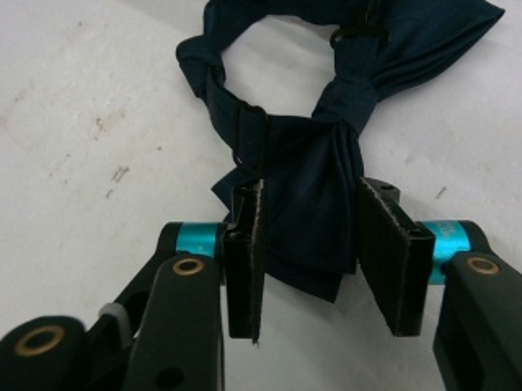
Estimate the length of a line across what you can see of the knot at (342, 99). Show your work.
Real size ≈ 1.5 cm
Opposite edges: (323, 91), (372, 111)
Apparent size = sqrt((372 - 323)^2 + (111 - 91)^2) = 53 px
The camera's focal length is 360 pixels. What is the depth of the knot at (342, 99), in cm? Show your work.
Depth = focal length * real size / apparent size = 360 * 1.5 / 53 = 10.2 cm
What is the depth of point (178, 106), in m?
0.16
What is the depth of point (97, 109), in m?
0.17
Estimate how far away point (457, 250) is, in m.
0.07
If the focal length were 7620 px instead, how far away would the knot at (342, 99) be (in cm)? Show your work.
Depth = focal length * real size / apparent size = 7620 * 1.5 / 53 = 215.7 cm
